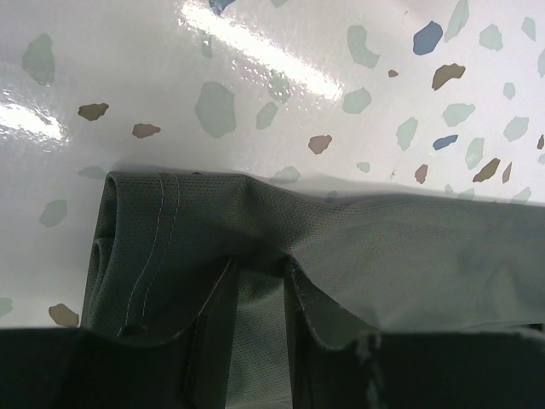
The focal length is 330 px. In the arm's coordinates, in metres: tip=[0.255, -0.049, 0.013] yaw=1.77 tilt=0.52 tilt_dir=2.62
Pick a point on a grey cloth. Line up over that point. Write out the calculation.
Grey cloth: pixel (383, 248)
Spot straight below the gripper: (255, 254)
Offset right in the picture ≈ 0.075 m
Offset up in the picture ≈ -0.014 m
Picture right, in the arm's axes = (cos(yaw), sin(yaw)) = (cos(1.77), sin(1.77)) = (-0.198, 0.980)
Picture up, in the arm's axes = (-sin(yaw), cos(yaw)) = (-0.980, -0.198)
Move = offset right * picture right + offset up * picture up = 0.075 * (-0.198, 0.980) + (-0.014) * (-0.980, -0.198) = (-0.001, 0.076) m
New position = tip + move = (0.255, -0.049) + (-0.001, 0.076) = (0.254, 0.027) m
Length of the move = sqrt((-0.001)^2 + 0.076^2) = 0.076 m
Already lined up (within 0.02 m)? 0.076 >= 0.02, so no
